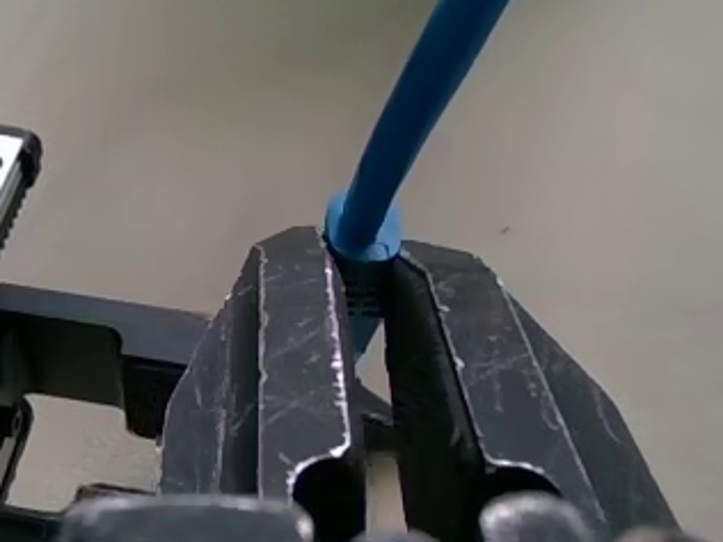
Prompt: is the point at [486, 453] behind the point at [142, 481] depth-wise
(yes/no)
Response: no

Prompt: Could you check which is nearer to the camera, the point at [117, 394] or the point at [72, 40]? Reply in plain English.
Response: I'd say the point at [117, 394].

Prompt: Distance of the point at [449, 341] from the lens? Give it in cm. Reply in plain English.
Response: Looks like 7.7 cm.

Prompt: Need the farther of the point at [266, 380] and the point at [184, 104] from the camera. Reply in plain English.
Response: The point at [184, 104] is further.

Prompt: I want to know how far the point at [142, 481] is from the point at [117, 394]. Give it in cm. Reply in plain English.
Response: Best guess: 3.8 cm.

